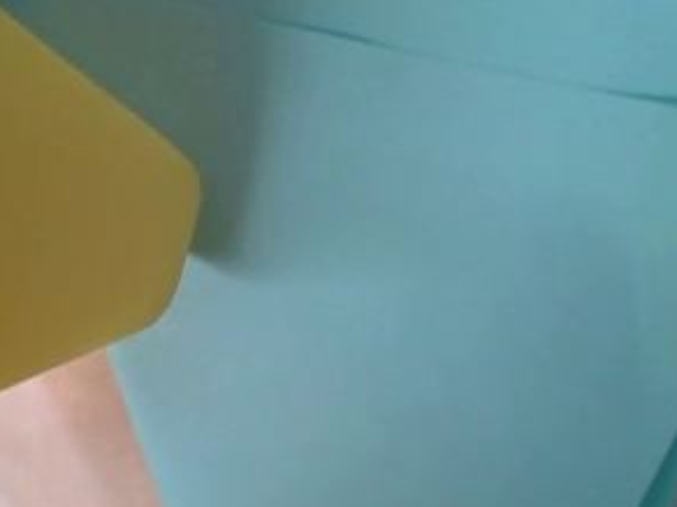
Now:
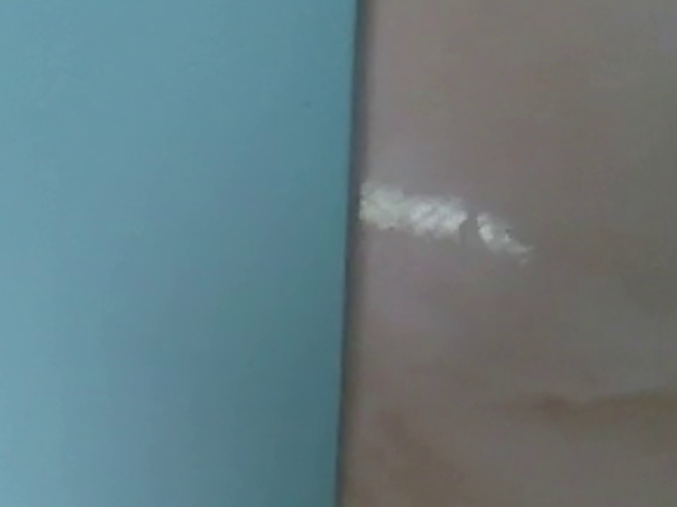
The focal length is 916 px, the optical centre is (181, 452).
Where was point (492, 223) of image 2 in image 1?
out of view
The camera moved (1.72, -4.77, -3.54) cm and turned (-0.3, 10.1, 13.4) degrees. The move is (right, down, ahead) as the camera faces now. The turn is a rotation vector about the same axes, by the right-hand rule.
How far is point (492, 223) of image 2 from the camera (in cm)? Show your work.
Match in image 1: out of view, so can't triangulate
Depth by eye ~ 8.6 cm
